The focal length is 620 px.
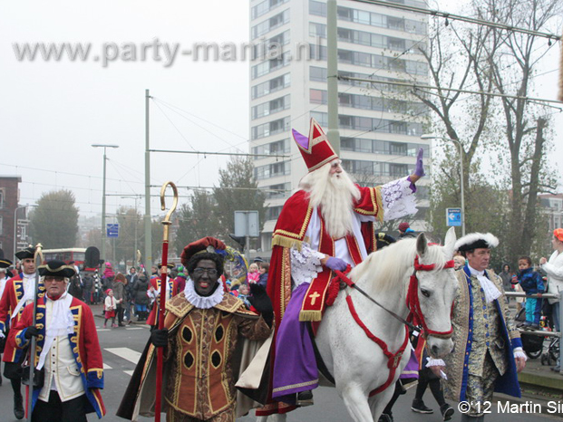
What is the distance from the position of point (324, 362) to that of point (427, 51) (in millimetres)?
32867

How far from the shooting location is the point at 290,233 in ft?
17.7

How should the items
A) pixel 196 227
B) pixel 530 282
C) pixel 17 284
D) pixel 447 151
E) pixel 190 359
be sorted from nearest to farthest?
pixel 190 359
pixel 17 284
pixel 530 282
pixel 447 151
pixel 196 227

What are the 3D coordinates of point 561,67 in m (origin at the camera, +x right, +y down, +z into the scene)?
(0.90, -0.46, 1.98)

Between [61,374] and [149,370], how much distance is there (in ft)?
3.26

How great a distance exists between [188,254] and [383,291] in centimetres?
157

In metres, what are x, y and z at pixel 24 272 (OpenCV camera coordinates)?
(-3.52, 0.84, 8.59)

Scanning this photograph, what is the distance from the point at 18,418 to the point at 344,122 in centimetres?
5790

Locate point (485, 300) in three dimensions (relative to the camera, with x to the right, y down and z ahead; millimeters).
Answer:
(1806, 791, 5460)

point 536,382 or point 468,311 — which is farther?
point 536,382

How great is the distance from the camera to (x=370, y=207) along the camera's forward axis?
5.54 m

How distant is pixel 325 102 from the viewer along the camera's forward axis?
6157 cm

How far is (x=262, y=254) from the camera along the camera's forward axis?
59994mm

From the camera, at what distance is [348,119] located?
63828mm

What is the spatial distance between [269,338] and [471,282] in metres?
1.91

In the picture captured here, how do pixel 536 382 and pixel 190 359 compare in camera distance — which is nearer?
pixel 190 359

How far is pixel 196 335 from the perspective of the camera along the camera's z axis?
4723mm

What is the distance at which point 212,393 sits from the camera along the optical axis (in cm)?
465

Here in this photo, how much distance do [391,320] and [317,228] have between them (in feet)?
3.70

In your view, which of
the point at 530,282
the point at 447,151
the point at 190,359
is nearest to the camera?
the point at 190,359

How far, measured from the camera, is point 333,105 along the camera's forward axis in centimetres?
1155

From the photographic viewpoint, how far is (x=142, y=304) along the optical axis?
20.8 meters

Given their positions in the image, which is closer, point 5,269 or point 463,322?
point 463,322
